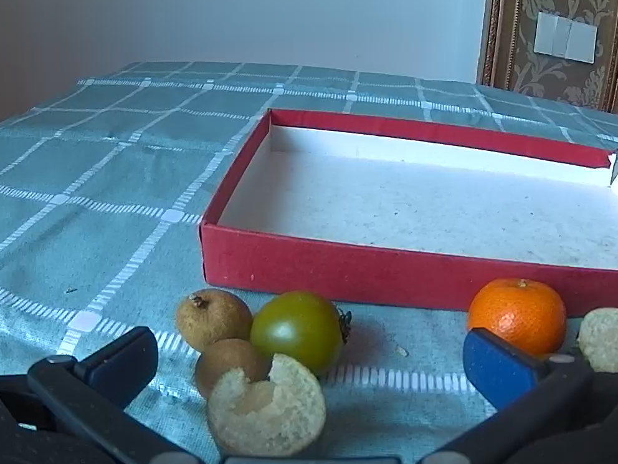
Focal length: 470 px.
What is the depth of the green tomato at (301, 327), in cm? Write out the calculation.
Physical size: about 3.3 cm
Endpoints: (258, 311), (342, 344)
Size in the image = sqrt((342 - 258)^2 + (344 - 311)^2) = 90 px
Distance = focal length * physical size / size in the image = 470 * 3.3 / 90 = 17.2 cm
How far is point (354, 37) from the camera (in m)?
0.861
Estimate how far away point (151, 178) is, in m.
0.322
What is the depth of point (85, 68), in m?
0.829
